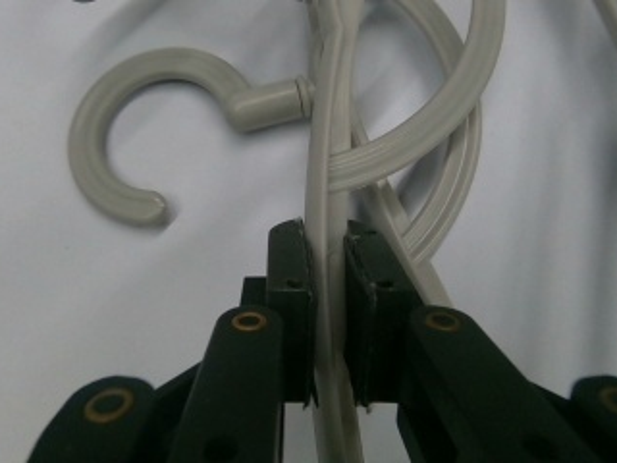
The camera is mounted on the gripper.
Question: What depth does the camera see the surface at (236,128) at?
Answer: 13.4 cm

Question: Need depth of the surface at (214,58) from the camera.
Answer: 14.0 cm

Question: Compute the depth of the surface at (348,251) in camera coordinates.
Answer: 8.8 cm

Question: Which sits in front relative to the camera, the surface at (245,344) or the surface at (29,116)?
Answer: The surface at (245,344)

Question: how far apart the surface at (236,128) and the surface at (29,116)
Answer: 7.3 cm

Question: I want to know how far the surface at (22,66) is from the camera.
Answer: 14.2 cm

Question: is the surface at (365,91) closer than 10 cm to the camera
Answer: Nope

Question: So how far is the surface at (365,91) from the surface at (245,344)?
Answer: 10.9 cm

